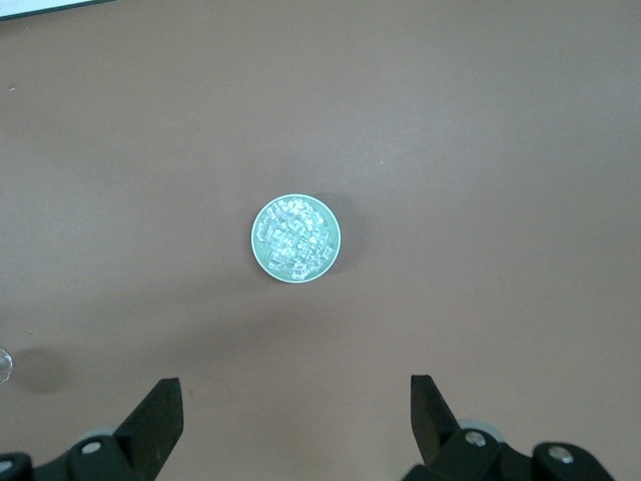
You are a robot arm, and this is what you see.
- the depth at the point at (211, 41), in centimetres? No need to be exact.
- 60 cm
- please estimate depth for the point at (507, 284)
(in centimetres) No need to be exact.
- 65 cm
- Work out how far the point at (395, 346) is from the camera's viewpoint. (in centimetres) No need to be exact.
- 66 cm
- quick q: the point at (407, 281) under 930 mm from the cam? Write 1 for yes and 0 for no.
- 1
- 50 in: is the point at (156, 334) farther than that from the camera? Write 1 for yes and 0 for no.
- 0
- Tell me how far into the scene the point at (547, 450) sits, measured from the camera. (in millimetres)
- 98 mm
